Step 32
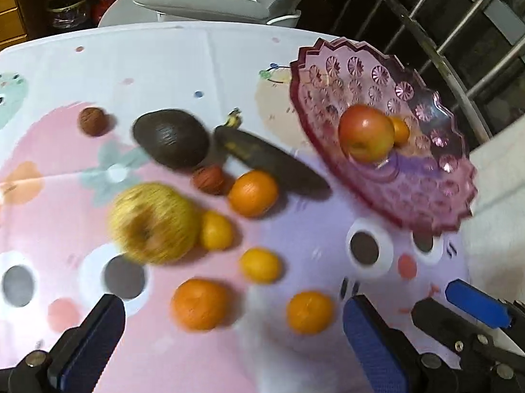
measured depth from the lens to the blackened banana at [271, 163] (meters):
0.259
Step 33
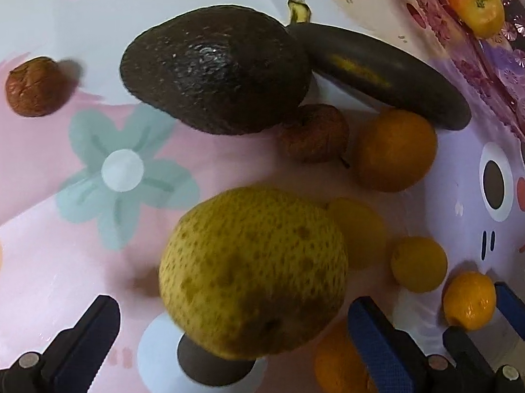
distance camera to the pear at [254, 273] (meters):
0.083
